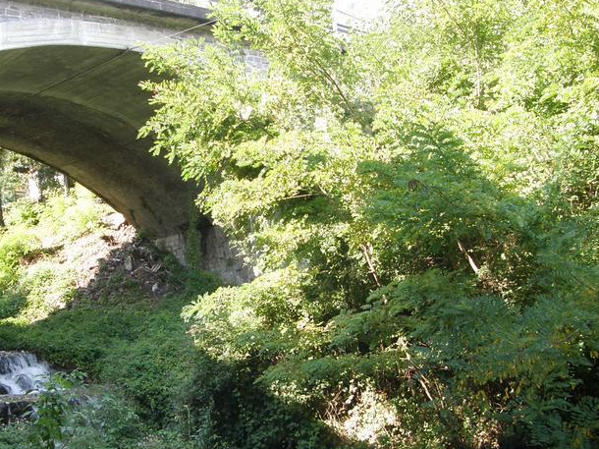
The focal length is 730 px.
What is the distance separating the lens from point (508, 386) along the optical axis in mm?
7069

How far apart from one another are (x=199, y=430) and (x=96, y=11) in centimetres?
708

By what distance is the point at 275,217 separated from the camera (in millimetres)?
8870

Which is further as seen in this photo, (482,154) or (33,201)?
(33,201)

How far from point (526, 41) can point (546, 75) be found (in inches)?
19.5

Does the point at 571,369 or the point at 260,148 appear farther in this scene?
the point at 260,148

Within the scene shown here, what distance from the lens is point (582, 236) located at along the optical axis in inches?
221

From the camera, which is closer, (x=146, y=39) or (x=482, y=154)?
(x=482, y=154)

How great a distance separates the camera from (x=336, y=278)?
30.3 feet

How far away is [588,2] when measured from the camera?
6.80m

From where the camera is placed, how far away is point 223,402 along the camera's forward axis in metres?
10.0

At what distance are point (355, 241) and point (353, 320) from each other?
1.20 meters

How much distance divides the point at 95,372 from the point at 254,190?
6.51m

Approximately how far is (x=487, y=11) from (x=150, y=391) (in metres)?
7.25

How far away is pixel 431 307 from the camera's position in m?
6.55

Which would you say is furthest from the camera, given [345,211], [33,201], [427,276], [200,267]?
[33,201]

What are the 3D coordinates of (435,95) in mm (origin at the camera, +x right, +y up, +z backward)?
(1541, 1465, -8687)

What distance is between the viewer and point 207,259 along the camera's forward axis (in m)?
18.0

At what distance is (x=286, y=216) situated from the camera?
865 centimetres

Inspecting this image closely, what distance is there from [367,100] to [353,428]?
4051 millimetres

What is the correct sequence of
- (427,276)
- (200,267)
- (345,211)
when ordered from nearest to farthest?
(427,276)
(345,211)
(200,267)

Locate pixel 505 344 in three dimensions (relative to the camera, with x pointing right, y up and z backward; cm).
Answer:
(142, -83, -519)

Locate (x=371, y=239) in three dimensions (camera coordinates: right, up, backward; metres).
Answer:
(0.80, -0.17, -8.32)
